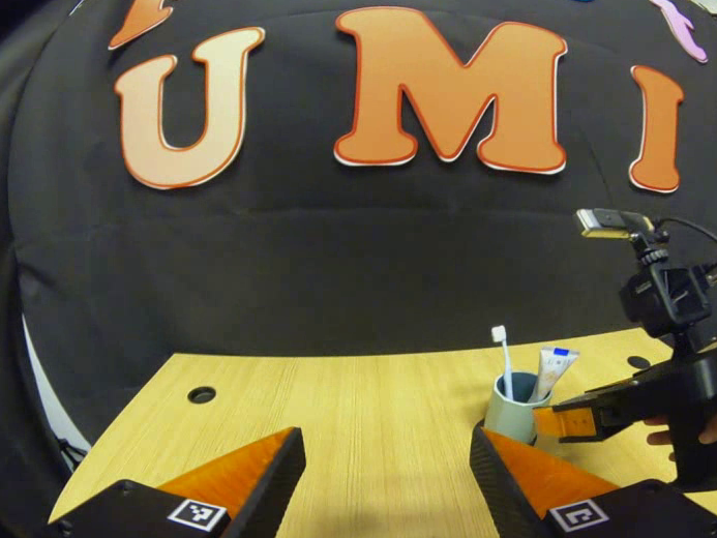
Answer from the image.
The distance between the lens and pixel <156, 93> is 16.4in.
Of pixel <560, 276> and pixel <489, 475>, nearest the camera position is pixel <489, 475>.
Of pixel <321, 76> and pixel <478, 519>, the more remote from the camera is pixel <321, 76>.
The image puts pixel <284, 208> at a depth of 20.1in.
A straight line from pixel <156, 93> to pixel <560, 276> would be 33.1in long.
